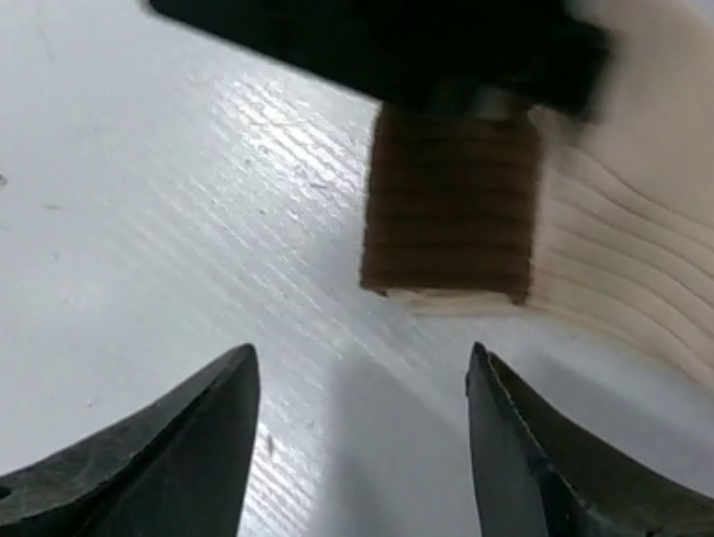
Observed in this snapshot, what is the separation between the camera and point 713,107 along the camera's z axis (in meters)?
0.190

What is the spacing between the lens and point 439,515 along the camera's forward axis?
17.9 cm

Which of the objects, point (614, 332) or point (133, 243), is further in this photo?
point (133, 243)

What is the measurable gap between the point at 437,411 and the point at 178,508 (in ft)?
0.324

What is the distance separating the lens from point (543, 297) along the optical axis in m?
0.185

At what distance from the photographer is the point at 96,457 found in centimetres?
9.1

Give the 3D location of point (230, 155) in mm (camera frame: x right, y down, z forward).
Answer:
(-36, -32, 211)

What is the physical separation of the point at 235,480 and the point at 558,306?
0.312ft

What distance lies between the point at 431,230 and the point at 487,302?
2.9 cm

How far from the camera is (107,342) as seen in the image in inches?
8.07

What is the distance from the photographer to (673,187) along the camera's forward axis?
0.612 ft

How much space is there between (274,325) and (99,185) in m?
0.069

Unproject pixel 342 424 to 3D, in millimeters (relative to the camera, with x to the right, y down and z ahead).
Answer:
(-4, 40, 188)

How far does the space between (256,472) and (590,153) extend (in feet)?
0.396

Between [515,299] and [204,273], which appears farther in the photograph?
[204,273]

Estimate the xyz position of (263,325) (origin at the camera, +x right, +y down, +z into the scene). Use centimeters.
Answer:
(-2.5, 1.5, 19.8)

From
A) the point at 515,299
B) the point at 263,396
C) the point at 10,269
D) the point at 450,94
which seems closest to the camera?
the point at 450,94

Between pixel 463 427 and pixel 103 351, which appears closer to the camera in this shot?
pixel 463 427

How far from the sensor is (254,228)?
0.205 m

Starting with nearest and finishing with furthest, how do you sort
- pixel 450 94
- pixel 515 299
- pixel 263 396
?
pixel 450 94 < pixel 515 299 < pixel 263 396

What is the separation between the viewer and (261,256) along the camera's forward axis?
0.202 meters

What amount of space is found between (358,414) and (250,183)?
7.1 centimetres

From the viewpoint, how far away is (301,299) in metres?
0.198
